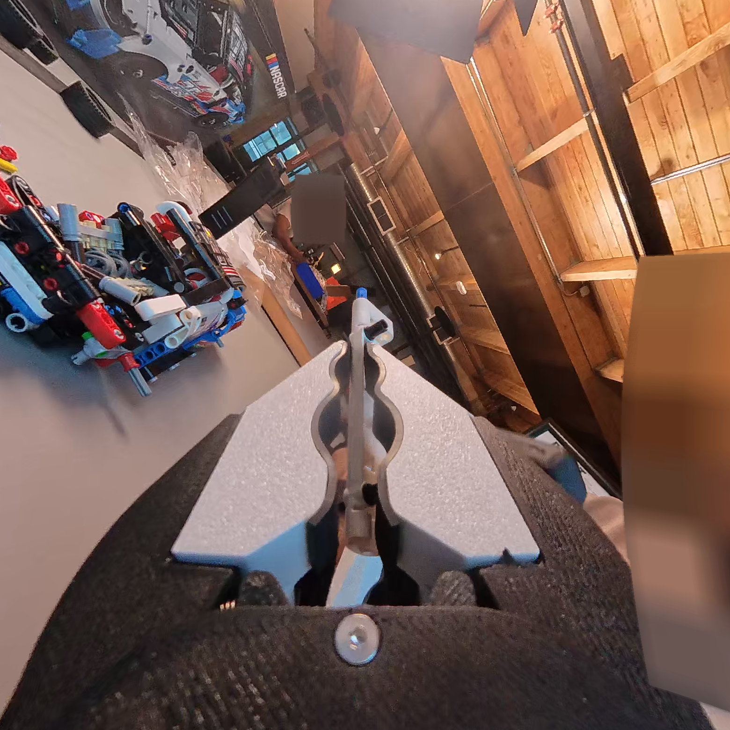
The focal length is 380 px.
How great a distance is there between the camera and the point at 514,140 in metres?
3.947

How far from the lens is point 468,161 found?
4083mm

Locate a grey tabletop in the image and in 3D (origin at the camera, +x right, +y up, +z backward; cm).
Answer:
(32,442), at (-12.0, -2.9, -13.2)

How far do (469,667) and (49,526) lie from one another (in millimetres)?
141

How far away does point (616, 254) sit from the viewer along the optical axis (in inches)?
145.45

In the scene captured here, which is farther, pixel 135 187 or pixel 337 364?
pixel 135 187

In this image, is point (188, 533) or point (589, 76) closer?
point (188, 533)

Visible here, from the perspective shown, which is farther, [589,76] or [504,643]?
[589,76]

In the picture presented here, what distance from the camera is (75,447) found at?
0.150 meters

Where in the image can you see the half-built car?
(90, 282)

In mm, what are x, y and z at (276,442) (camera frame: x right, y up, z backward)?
(-21, -19, -86)

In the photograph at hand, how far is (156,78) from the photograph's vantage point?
521mm

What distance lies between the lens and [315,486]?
0.247 feet

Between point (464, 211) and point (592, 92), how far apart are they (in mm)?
1944

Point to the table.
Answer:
(7, 467)

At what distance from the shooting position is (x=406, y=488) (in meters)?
0.076

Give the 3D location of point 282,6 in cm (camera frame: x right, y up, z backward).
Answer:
(-92.3, 396.1, -440.1)

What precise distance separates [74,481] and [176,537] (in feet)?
0.356

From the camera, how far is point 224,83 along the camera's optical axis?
588mm

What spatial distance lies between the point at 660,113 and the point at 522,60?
56.51 inches
